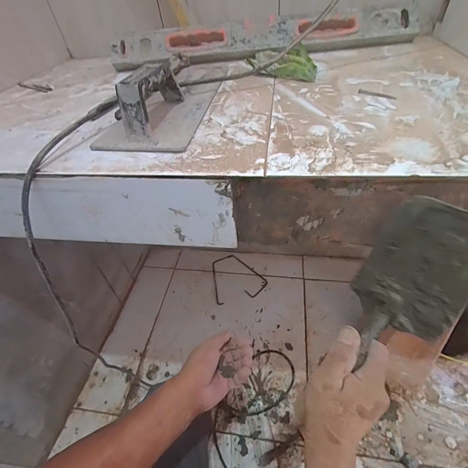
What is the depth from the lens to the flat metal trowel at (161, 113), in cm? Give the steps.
Opposite edges: (90, 149), (227, 68)
Real span across the line of sight ≈ 20.6 cm
Span in the image = √((227 − 90)² + (149 − 68)²) = 159 px
Focal length ≈ 280 px
Depth = focal length × real span / span in the image = 280 × 20.6 / 159 = 36.3 cm
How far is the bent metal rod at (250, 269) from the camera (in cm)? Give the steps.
Opposite edges: (213, 282), (268, 282)
Real span across the line of sight ≈ 20.8 cm
Span in the image = 268 − 213 = 55 px
Depth = focal length × real span / span in the image = 280 × 20.8 / 55 = 105.9 cm
